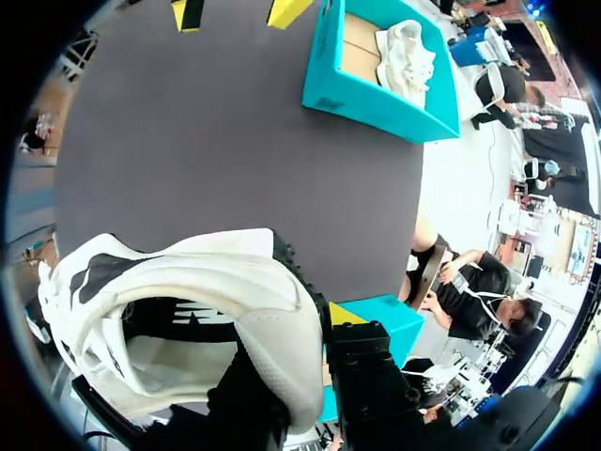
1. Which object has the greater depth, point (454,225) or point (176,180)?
Point (454,225)
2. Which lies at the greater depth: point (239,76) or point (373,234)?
Point (373,234)
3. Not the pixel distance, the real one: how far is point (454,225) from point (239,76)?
~230.4 cm
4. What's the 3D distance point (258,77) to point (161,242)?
~35.5 cm
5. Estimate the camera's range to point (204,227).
~31.0 cm
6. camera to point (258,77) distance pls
~27.4 cm
